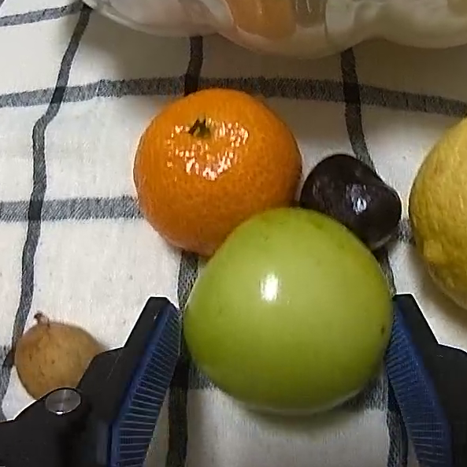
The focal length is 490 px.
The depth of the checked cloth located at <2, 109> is 0.183 m.
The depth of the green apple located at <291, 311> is 0.094 m.
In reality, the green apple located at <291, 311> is 0.045 m wide.
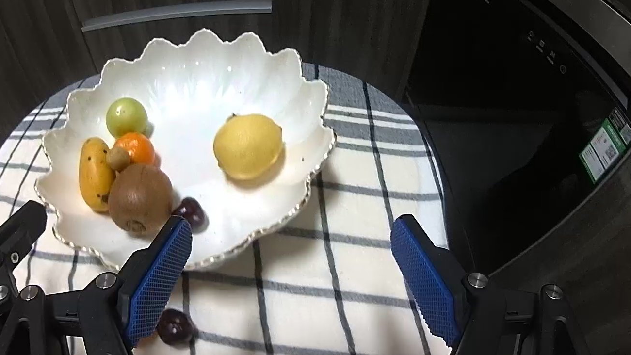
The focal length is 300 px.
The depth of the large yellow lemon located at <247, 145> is 0.240 m.
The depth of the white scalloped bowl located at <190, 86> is 0.345 m.
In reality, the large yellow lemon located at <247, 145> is 0.060 m wide.
